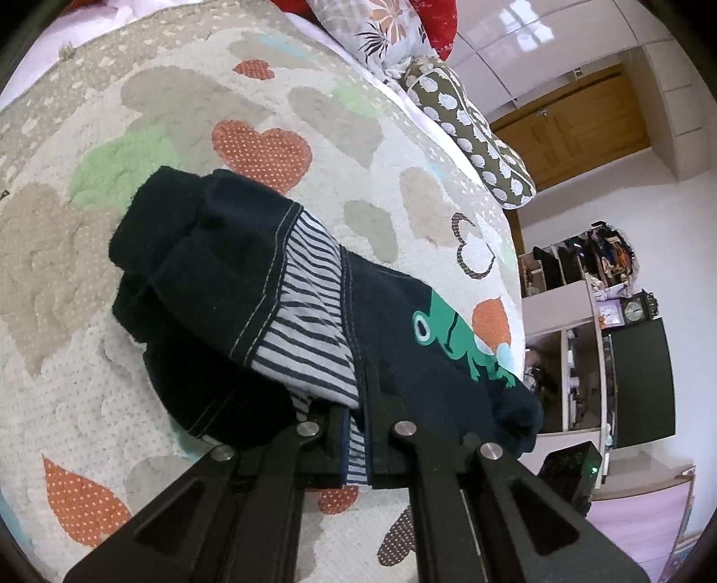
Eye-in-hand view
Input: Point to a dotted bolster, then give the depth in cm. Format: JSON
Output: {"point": [471, 130], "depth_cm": 46}
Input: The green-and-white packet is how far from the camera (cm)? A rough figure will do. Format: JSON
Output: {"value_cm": null}
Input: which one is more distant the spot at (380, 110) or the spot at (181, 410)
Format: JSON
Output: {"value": "spot at (380, 110)"}
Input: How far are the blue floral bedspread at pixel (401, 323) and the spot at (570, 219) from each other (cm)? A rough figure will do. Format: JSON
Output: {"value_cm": null}
